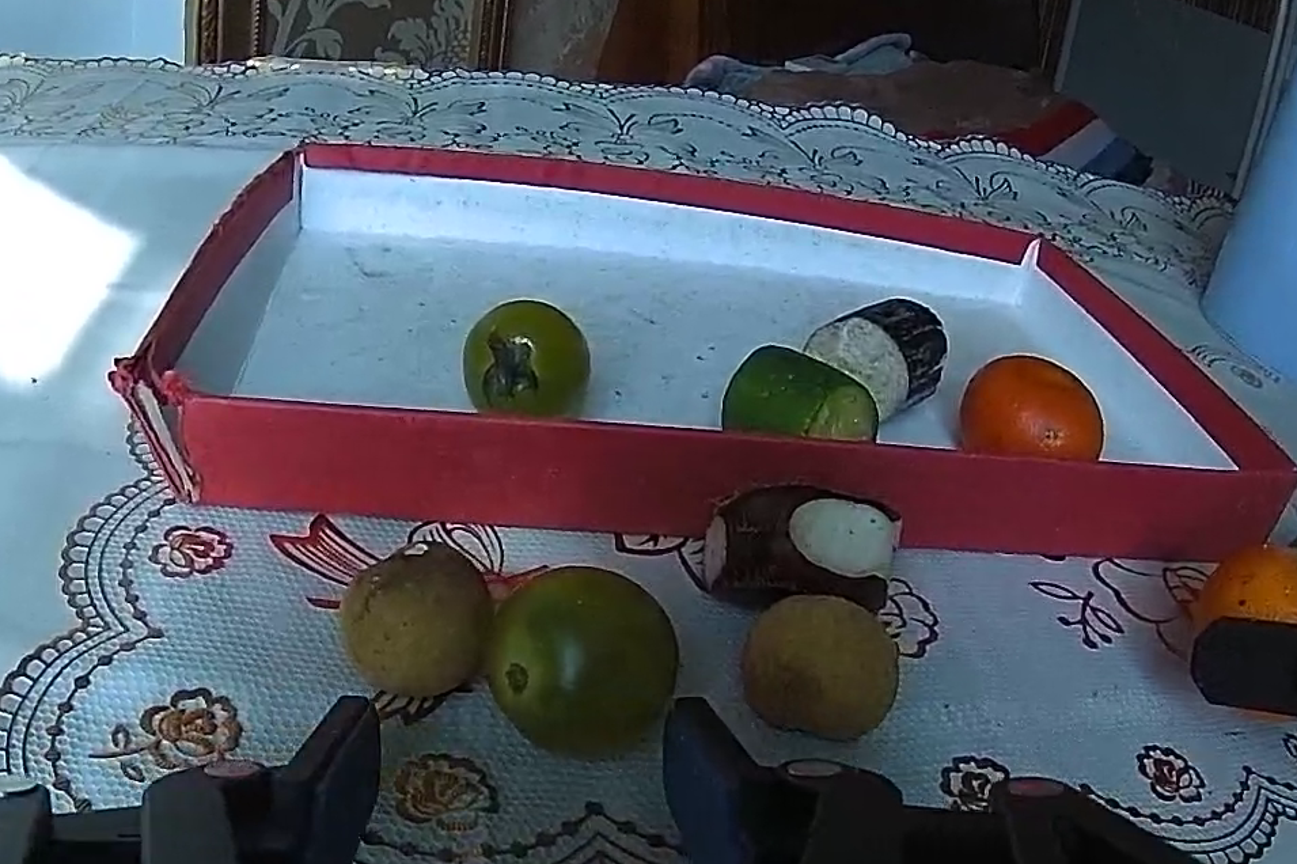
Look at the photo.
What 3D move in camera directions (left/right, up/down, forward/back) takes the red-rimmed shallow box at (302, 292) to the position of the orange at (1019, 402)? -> right: 21.1 cm, then down: 4.0 cm, then back: 6.6 cm
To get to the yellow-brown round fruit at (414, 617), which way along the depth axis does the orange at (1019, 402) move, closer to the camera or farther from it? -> closer
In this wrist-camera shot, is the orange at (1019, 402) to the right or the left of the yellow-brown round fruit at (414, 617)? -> right
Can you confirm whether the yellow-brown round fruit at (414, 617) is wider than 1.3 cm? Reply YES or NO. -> YES
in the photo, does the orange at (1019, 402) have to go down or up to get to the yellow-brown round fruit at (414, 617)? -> down
